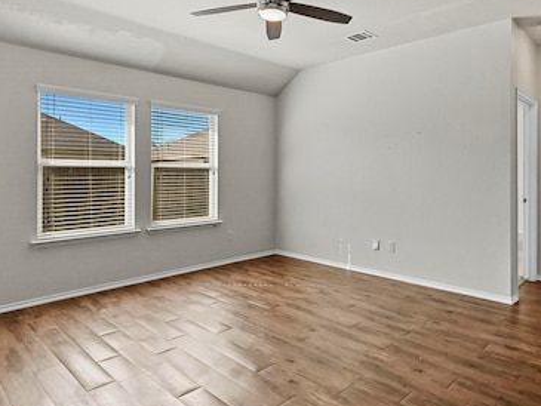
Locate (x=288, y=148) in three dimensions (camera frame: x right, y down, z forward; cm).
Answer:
(33, -87, 607)

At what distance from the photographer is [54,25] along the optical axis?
153 inches

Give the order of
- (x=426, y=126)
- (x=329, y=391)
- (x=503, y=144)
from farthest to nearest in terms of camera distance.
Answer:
(x=426, y=126) → (x=503, y=144) → (x=329, y=391)

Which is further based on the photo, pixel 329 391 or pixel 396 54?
pixel 396 54

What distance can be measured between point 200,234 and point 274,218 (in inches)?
51.7

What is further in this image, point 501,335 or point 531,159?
point 531,159

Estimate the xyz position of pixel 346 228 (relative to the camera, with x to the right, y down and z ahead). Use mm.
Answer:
(1072, 345, 5214)

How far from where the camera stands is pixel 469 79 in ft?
12.3

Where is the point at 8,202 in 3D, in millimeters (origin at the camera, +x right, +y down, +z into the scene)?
(-2471, -34, 4171)

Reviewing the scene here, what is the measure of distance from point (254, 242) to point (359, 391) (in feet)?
12.8

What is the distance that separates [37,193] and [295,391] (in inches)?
133

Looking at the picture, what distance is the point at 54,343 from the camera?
11.0ft

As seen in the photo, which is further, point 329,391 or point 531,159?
point 531,159

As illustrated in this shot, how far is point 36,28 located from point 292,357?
3.76 metres

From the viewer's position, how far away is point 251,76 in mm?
5516

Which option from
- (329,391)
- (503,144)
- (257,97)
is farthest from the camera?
(257,97)

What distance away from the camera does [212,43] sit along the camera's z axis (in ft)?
15.2

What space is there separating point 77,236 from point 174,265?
1218 mm

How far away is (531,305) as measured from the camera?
11.4 feet

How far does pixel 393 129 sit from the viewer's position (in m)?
4.54

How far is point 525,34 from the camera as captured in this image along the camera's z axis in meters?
3.74

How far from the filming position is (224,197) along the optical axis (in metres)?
5.77

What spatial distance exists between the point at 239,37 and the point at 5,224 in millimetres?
3009
